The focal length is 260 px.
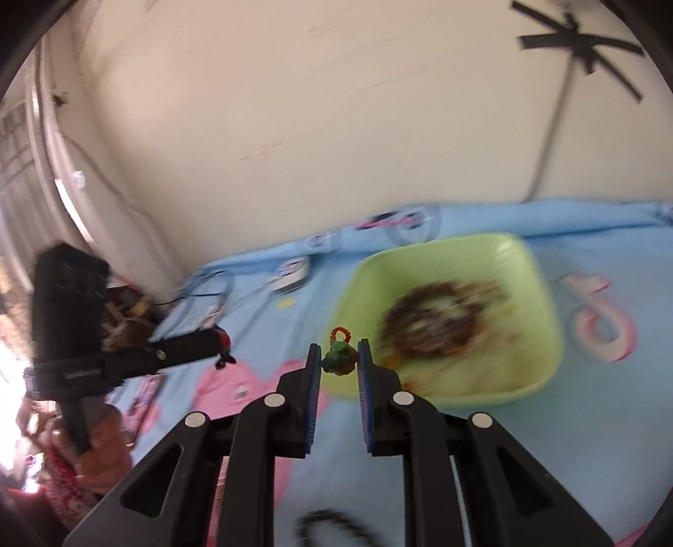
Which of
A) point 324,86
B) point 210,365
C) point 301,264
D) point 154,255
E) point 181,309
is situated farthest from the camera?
point 154,255

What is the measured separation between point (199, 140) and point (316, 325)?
0.43 meters

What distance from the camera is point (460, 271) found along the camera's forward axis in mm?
249

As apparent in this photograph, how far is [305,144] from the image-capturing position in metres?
0.34

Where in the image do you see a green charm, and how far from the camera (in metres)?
(339, 358), 0.117 metres

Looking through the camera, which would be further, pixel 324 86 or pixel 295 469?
pixel 324 86

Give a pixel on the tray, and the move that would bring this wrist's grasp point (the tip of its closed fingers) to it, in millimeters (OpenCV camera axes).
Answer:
[542,294], offset (147, -31, 15)

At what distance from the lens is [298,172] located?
1.254ft

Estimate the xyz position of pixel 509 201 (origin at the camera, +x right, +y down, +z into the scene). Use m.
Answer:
(0.228, -0.114, 0.277)

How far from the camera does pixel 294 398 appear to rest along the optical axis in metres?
0.08

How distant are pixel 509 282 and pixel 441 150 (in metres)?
0.19

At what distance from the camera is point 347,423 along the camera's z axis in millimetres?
198

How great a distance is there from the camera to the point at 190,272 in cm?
76.2

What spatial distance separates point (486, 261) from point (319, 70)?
315 mm

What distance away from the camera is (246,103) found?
31.9cm

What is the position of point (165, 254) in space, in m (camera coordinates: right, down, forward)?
(-0.570, -0.107, 0.712)

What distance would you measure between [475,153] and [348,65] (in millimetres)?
196

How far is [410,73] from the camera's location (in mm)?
220

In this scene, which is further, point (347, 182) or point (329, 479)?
point (347, 182)
